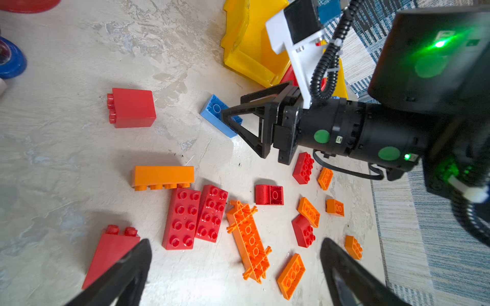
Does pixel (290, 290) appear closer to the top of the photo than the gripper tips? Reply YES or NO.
NO
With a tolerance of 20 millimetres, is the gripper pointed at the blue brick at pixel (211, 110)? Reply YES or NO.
NO
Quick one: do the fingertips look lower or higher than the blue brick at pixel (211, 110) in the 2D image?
lower
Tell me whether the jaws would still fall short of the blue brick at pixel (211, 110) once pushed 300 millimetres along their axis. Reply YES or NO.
NO
